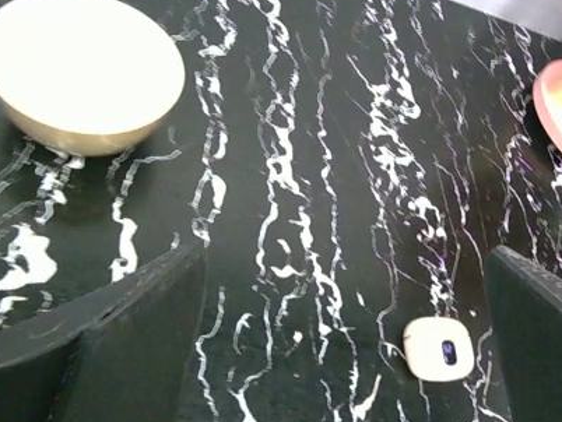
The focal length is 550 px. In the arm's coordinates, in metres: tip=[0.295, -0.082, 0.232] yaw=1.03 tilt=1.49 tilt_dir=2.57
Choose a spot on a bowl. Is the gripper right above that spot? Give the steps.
Bowl: at (84, 71)
Where the gripper would land: (186, 418)
Gap right in the picture ≈ -0.112 m
Gap up in the picture ≈ 0.194 m
Picture right, in the arm's axes = (cos(yaw), sin(yaw)) = (cos(1.03), sin(1.03)) = (0.515, 0.857)
Picture up, in the arm's axes = (-sin(yaw), cos(yaw)) = (-0.857, 0.515)
Move = gap right × picture right + gap up × picture up = -0.112 × (0.515, 0.857) + 0.194 × (-0.857, 0.515) = (-0.224, 0.004) m
Goal = tip + move = (0.295, -0.082) + (-0.224, 0.004) = (0.071, -0.078) m
Length of the move = √((-0.224)² + 0.004²) = 0.224 m
Lined up (within 0.02 m)? 0.224 ≥ 0.02, so no
